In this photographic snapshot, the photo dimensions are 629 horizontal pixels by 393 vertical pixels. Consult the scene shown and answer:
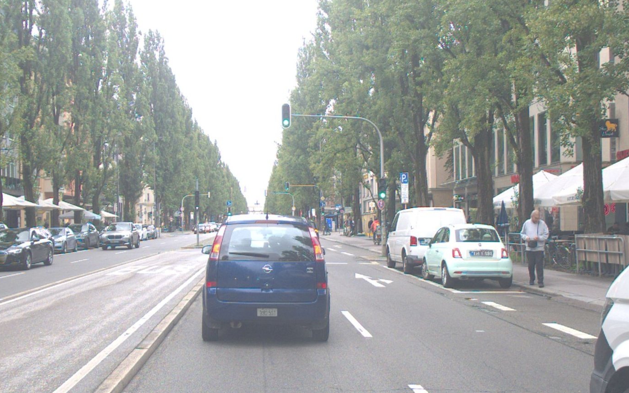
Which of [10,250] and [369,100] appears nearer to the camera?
[10,250]

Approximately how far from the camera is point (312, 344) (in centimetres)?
928

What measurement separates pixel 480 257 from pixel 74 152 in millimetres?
54661

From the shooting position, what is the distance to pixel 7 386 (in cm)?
623

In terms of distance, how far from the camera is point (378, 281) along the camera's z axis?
19.1 metres

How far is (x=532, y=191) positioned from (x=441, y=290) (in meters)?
12.5

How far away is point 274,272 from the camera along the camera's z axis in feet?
29.1

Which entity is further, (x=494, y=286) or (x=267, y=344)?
(x=494, y=286)

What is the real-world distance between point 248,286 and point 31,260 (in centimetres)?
1899

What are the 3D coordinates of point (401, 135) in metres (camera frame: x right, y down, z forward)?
(5.21, -3.48, 44.81)

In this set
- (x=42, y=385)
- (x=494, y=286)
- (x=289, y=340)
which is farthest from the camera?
(x=494, y=286)

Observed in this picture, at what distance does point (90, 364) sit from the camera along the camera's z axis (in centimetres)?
715

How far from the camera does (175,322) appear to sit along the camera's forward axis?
34.6 feet

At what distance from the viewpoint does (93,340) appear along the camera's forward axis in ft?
28.6

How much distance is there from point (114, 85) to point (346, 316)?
65.9m

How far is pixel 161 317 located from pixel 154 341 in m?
2.21

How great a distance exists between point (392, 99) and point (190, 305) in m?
34.2

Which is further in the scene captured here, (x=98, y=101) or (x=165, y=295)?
(x=98, y=101)

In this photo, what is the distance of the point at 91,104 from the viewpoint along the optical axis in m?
70.1

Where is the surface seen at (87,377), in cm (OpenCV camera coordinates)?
(-209, 159, 666)

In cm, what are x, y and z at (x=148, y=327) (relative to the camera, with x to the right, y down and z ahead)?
(-226, 169, 991)

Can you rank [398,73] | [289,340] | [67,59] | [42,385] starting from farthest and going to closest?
[67,59] > [398,73] > [289,340] > [42,385]

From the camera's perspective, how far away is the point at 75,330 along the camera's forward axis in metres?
9.49
